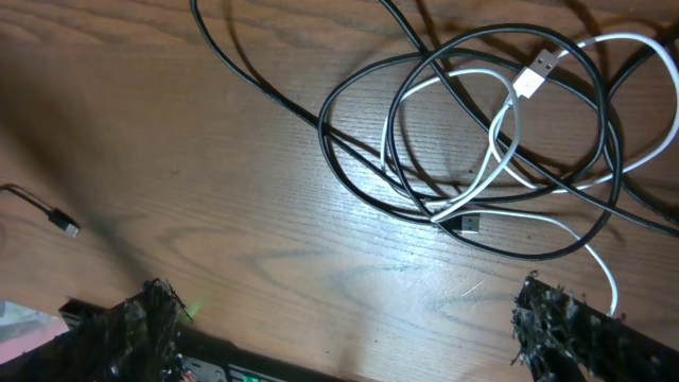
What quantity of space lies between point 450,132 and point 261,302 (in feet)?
0.94

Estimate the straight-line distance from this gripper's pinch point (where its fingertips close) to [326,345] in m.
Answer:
0.34

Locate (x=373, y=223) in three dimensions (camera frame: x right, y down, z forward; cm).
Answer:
(3.3, 3.0, 29.9)

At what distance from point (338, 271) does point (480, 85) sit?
209 millimetres

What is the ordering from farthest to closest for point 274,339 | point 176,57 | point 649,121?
point 274,339
point 176,57
point 649,121

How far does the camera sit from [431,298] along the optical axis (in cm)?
32.1

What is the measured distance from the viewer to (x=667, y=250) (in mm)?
237

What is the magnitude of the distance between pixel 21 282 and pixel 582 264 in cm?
77.7

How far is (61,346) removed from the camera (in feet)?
0.20

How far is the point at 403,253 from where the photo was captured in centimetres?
30.5

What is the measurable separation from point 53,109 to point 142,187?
0.12 meters

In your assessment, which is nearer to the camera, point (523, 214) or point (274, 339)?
point (523, 214)

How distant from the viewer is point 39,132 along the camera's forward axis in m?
0.37

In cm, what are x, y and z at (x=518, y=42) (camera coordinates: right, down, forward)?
(10.9, -8.8, 20.6)

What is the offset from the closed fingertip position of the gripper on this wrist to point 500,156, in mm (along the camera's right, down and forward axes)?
(111, -57, 138)

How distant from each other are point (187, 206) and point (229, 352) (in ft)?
0.75

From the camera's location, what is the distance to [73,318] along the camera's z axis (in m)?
0.53

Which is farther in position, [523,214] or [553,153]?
[523,214]

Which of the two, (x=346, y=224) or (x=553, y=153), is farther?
(x=346, y=224)

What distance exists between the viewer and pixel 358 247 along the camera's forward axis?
317mm

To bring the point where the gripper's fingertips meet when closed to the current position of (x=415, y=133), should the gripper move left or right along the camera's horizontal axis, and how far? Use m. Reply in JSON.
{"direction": "right", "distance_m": 0.058}

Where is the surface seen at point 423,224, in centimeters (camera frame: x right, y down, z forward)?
(7.2, 2.9, 28.3)

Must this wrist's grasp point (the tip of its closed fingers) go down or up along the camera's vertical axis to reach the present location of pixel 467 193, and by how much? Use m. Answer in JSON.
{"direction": "up", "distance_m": 0.032}

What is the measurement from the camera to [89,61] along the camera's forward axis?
30.7cm

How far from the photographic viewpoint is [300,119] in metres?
0.27

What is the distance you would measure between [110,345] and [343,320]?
32.6cm

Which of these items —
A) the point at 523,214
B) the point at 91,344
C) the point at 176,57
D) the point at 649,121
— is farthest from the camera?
the point at 176,57
